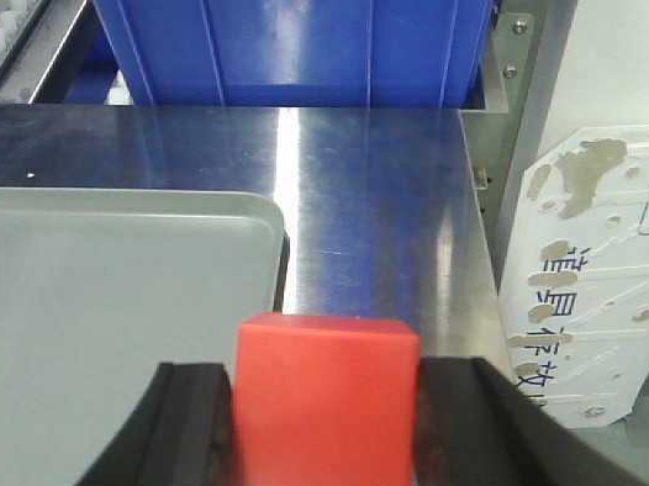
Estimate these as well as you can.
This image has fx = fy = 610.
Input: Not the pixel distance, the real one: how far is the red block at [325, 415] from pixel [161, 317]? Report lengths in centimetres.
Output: I get 28.6 cm.
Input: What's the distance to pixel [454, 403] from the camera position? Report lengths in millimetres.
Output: Depth: 100 mm.
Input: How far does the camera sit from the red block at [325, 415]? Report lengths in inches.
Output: Its depth is about 4.2 in.
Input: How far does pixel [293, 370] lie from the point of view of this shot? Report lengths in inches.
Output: It's roughly 4.2 in from the lens.
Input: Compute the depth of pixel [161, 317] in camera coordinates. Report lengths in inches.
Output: It's roughly 14.7 in from the lens.
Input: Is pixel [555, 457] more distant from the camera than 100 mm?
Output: nope
